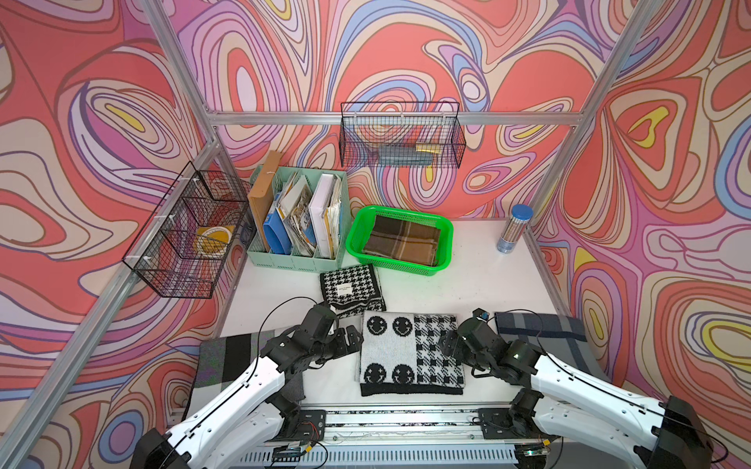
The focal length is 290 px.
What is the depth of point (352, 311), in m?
0.921
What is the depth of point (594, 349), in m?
0.888
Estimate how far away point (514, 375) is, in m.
0.563
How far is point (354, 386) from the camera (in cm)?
82.5
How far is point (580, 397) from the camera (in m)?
0.490
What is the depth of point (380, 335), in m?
0.859
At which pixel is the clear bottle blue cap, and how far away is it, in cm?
(521, 213), 98.1 cm
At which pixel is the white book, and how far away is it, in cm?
(325, 204), 90.6 cm
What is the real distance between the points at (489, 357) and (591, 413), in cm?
18.4
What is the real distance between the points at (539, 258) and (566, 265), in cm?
14.1
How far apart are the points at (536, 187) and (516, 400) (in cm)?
81.7
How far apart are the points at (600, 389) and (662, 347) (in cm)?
35.4
